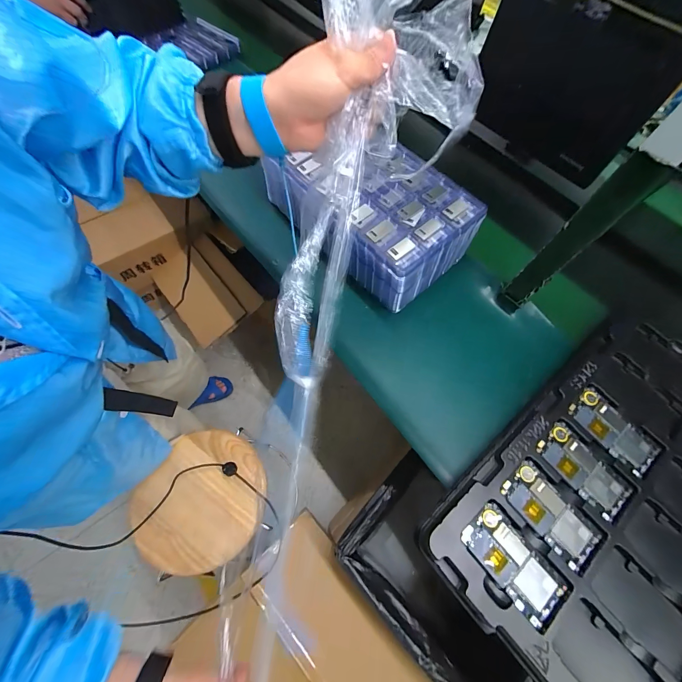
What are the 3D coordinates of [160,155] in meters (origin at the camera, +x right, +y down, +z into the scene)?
(-0.162, -0.167, 0.282)

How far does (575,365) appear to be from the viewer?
1.692 ft

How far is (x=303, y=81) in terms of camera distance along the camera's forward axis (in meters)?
0.246

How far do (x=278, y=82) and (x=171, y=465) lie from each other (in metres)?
0.759

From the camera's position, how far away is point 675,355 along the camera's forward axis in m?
0.520

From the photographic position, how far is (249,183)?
0.683 meters

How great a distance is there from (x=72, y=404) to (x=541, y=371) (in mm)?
634

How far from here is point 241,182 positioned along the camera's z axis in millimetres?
682

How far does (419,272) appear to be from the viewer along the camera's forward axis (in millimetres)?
497

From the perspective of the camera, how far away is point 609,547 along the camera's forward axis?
1.338 ft

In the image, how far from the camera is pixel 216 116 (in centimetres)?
26.7

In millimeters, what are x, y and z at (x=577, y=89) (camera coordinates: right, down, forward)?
(456, -485, 605)

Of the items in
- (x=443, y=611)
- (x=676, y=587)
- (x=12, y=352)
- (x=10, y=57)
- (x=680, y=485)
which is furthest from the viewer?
(x=443, y=611)

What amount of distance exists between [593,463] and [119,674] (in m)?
0.604

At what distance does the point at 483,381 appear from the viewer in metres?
0.556

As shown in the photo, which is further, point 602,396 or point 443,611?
point 443,611

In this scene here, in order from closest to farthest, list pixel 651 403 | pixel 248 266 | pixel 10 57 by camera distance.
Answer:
pixel 10 57, pixel 651 403, pixel 248 266

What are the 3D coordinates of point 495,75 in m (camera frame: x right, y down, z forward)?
(0.327, -0.563, 0.666)

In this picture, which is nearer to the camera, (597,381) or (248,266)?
(597,381)

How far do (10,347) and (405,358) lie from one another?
1.702 feet

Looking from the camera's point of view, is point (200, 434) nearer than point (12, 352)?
No

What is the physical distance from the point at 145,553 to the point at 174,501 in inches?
3.97

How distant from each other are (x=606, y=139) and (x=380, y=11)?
642mm
